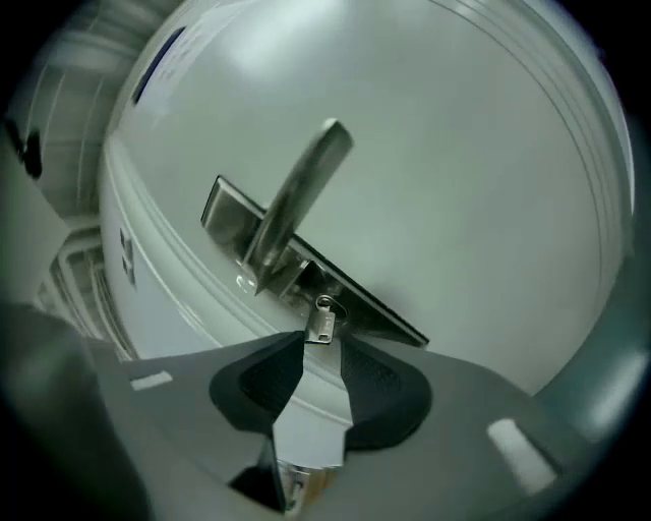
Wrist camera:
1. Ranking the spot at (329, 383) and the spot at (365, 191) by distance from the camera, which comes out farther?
the spot at (329, 383)
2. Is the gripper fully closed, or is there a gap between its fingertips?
Slightly open, with a gap
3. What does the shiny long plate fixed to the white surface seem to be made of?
Metal
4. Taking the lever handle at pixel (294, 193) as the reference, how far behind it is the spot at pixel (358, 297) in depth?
73 millimetres
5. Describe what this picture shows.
A fisheye view shows a gripper with black fingertips in front of a white door that has a metal lever handle and a key at its lock.
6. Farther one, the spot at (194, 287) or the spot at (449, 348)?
the spot at (194, 287)
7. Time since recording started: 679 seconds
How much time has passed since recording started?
679 seconds
